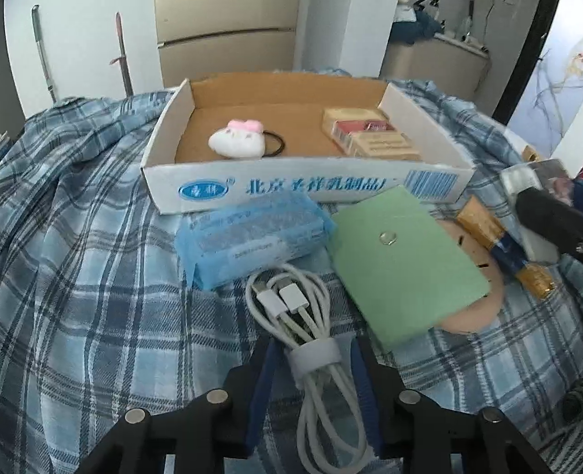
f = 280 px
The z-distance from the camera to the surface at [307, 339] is 12.0 centimeters.
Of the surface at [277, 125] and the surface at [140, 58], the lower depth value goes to the surface at [277, 125].
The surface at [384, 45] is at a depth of 109.1 centimeters.
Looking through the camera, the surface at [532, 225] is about 8.9 centimeters away.
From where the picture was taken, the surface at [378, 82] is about 29.6 centimeters away.
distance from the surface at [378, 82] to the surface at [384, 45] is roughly 114.9 centimeters
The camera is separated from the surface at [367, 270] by 14.4 centimeters.
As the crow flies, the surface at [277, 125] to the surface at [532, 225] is 23.9 centimeters.
